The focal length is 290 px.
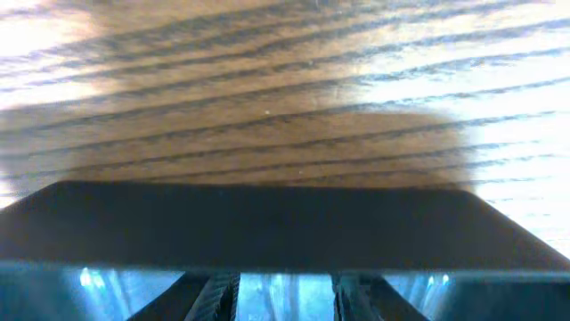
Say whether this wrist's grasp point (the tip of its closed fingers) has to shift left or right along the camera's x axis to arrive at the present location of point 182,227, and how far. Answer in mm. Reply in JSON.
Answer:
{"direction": "left", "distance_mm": 28}

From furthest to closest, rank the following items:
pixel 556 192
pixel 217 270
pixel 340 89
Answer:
1. pixel 556 192
2. pixel 340 89
3. pixel 217 270

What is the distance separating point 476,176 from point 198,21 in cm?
10.6

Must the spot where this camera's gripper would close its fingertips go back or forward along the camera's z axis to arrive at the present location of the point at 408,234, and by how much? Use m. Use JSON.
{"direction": "back", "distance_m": 0.019}

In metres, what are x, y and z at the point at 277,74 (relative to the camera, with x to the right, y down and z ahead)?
(-0.002, -0.026, 0.087)

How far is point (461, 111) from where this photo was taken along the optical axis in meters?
0.09

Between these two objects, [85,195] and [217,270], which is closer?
[217,270]

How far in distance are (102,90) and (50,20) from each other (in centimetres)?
2.1

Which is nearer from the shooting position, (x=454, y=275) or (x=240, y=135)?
(x=454, y=275)

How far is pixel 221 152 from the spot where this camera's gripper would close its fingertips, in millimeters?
41

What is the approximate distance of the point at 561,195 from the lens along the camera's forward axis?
0.364ft

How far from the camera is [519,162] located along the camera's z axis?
0.10m

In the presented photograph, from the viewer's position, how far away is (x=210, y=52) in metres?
0.08

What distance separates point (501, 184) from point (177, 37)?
0.12 m

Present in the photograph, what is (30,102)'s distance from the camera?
91mm

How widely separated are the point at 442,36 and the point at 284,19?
4.4cm

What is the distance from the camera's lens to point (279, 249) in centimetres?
7.3

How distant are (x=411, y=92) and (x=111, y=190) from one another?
0.338ft

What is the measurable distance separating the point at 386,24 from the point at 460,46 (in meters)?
0.02

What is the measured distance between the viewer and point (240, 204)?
93 mm

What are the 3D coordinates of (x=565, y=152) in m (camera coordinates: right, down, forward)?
(0.099, -0.004, 0.102)

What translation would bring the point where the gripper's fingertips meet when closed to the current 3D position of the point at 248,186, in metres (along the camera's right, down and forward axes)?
(-0.013, -0.022, 0.006)

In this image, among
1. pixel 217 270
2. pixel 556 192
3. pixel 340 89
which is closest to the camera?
pixel 217 270

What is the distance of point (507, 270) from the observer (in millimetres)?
68

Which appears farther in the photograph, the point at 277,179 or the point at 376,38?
the point at 277,179

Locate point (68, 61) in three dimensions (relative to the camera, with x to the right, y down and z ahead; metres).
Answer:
(-0.064, -0.030, 0.086)

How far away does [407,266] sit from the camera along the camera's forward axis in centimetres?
6.9
